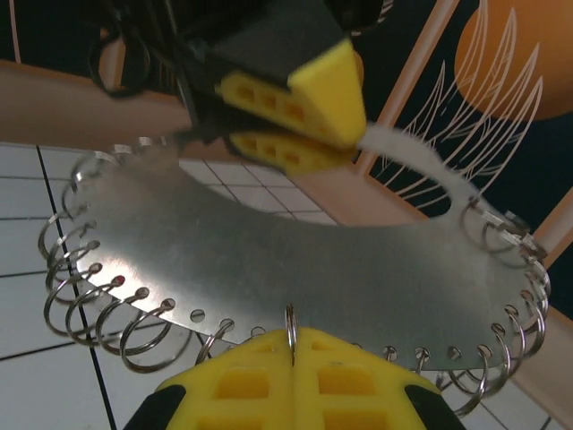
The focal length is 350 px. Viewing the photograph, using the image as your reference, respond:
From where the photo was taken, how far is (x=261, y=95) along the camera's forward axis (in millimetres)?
144

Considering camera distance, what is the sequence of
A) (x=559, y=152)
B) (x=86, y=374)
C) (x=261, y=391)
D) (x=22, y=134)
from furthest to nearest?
(x=22, y=134), (x=559, y=152), (x=86, y=374), (x=261, y=391)

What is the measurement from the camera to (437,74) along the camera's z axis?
0.626 m

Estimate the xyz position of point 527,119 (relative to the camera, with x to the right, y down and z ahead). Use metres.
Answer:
(0.362, -0.149, 0.525)

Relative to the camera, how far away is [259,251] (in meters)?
0.134

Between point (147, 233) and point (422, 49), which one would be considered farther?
point (422, 49)

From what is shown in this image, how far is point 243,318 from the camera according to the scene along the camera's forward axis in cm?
11.4

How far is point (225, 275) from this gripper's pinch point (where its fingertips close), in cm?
4.2

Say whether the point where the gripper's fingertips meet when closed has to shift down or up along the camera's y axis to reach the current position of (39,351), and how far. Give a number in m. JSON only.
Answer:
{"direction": "down", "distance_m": 0.080}

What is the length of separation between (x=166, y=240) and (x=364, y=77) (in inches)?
28.21

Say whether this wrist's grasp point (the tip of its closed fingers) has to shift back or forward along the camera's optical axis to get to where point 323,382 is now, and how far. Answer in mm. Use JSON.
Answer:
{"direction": "back", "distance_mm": 24}

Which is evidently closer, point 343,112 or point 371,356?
point 371,356

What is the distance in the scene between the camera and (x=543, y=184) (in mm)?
512

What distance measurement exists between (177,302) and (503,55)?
0.639 m

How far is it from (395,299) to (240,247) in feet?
0.197

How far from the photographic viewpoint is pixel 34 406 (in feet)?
0.872

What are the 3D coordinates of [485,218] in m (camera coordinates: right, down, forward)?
(0.088, 0.000, 0.154)

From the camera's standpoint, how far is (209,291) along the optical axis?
0.119 m

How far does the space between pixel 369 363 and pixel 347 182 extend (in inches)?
28.66

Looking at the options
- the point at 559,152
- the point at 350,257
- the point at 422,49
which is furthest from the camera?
the point at 422,49

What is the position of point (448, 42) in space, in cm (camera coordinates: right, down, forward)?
(28.2, -30.7, 61.0)

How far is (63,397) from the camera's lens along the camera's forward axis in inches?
10.92

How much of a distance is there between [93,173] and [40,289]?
0.289m

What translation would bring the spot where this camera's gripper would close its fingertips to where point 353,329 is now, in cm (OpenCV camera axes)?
(2.0, 0.2, 2.4)

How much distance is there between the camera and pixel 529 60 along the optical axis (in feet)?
1.714

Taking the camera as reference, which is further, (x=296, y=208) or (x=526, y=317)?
(x=296, y=208)
